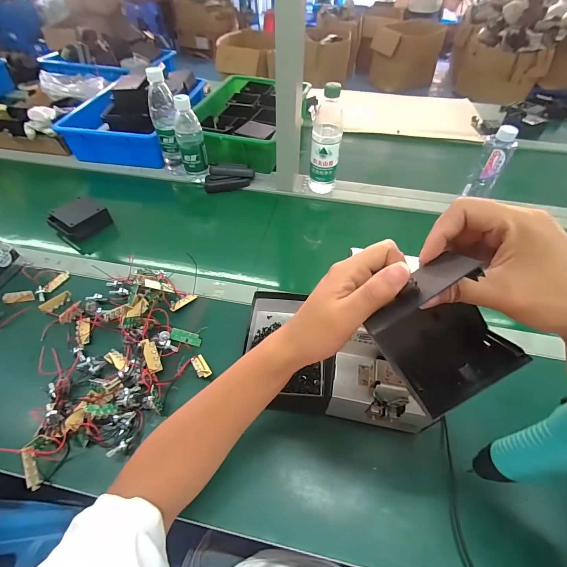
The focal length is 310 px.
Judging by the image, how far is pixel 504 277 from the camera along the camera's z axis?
197mm

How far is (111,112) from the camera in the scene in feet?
2.80

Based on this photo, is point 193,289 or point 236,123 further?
point 236,123

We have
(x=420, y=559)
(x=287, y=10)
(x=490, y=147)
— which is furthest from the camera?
(x=490, y=147)

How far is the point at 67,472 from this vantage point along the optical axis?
37.6cm

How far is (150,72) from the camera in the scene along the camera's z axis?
0.64 meters

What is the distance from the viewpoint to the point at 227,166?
749mm

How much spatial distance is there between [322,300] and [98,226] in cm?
62.8

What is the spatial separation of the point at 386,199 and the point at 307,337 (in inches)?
24.43

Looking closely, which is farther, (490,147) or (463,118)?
(463,118)

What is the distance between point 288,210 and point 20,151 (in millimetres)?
834

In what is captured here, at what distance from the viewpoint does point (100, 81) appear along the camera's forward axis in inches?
39.15

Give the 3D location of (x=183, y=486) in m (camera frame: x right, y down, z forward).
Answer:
(-0.096, 0.195, 0.293)

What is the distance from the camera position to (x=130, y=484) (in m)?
0.28

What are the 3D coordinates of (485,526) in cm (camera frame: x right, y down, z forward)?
(22.8, 27.4, 34.4)

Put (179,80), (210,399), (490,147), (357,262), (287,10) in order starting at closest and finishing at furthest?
1. (357,262)
2. (210,399)
3. (287,10)
4. (490,147)
5. (179,80)

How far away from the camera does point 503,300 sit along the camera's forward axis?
19.6 centimetres

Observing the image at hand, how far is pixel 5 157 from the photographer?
0.89 metres

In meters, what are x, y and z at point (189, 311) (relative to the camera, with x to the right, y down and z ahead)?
(-0.159, 0.048, 0.517)

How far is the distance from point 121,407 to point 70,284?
0.29m

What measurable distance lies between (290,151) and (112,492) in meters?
0.65

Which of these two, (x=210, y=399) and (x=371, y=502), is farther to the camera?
(x=371, y=502)

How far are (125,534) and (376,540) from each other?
0.847 ft
